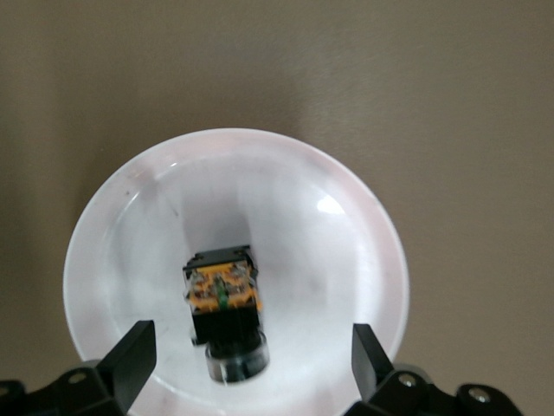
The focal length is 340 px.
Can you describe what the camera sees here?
A round, pale plate sits on a plain brownish surface. A small black and orange component with a rounded end lies on it. Two black gripper fingers reach in from the bottom corners.
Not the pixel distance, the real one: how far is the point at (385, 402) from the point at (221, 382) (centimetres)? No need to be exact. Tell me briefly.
About 11 centimeters apart.
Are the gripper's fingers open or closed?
The gripper's fingers are open, with a wide gap between them.
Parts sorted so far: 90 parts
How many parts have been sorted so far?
So far, 90 parts have been sorted.
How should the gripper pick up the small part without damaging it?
Close the jaws gently on its solid black casing and avoid squeezing hard on the clear section.
